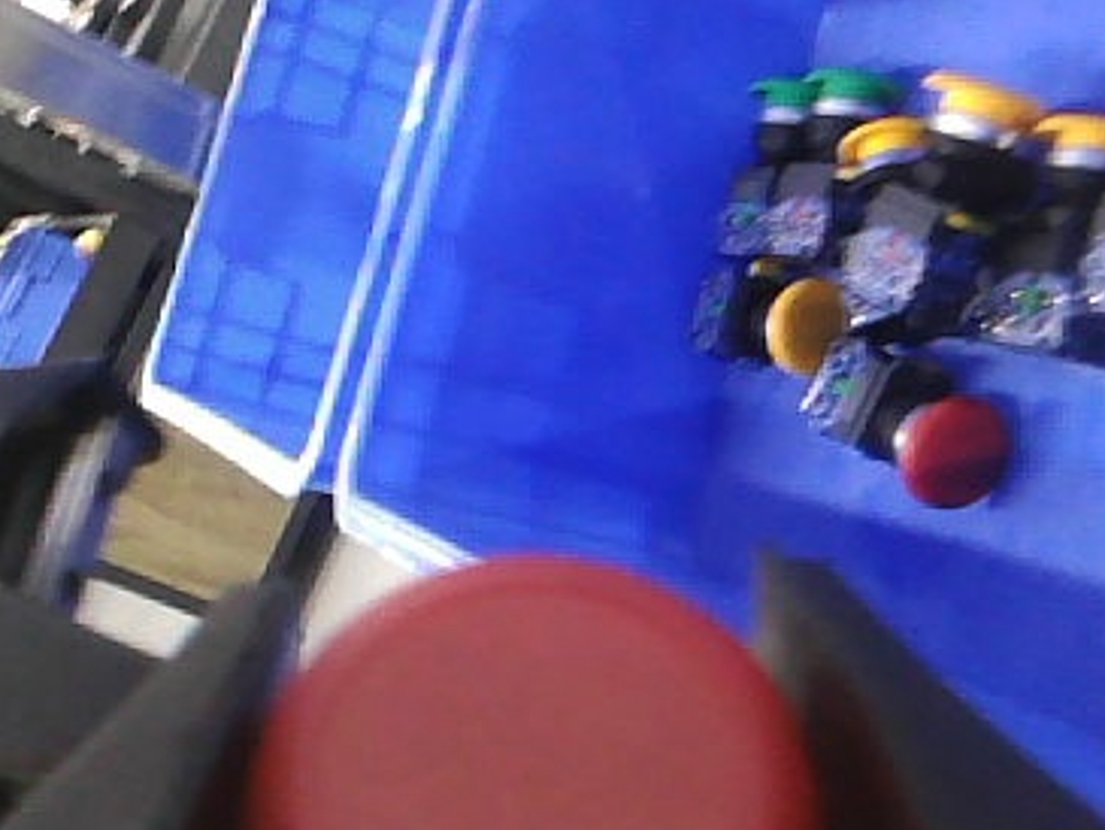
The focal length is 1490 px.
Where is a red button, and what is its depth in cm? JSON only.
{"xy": [537, 807], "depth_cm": 9.3}
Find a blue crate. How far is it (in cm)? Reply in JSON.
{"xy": [286, 255], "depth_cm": 103.6}
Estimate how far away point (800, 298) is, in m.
0.569
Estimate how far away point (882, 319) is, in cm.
53.4
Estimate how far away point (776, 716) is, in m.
0.098
